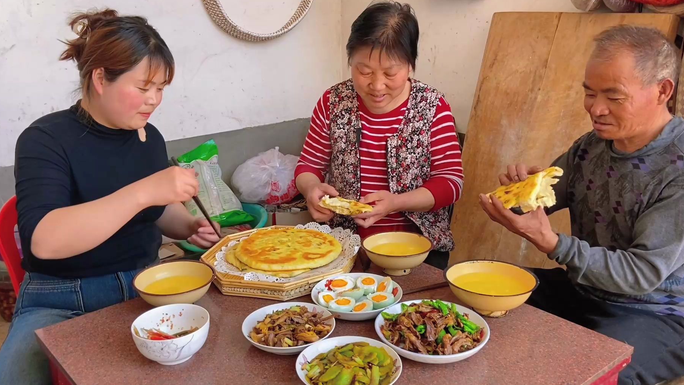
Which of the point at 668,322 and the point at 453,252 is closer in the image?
the point at 668,322

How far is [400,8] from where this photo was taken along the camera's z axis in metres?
2.05

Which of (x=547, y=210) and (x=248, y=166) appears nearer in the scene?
(x=547, y=210)

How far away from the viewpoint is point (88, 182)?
173 centimetres

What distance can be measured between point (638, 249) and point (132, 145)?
1.64 m

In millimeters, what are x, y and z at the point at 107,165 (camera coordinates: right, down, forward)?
(-779, -91, 1795)

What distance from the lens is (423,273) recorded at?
1.68m

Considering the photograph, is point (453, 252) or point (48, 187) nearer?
point (48, 187)

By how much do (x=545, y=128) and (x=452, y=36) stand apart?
0.96m

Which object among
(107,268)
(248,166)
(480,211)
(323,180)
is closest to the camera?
(107,268)

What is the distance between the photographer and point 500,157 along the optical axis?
9.57ft

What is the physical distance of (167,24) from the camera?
3.30 m

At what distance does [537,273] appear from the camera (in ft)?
6.66

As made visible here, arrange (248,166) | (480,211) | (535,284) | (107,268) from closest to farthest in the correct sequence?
(535,284), (107,268), (480,211), (248,166)

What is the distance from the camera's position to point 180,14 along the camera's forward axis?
3.34 metres

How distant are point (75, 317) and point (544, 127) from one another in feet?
7.42

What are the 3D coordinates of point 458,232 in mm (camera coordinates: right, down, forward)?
(667, 229, 3123)

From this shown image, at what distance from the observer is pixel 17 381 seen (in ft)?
4.56

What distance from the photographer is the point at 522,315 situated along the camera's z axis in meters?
1.43

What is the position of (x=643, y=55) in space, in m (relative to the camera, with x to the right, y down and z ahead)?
(0.86, -0.39, 1.56)

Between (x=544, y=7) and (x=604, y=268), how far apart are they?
71.8 inches

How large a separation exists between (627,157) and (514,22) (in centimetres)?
143

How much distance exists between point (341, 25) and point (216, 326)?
10.5 feet
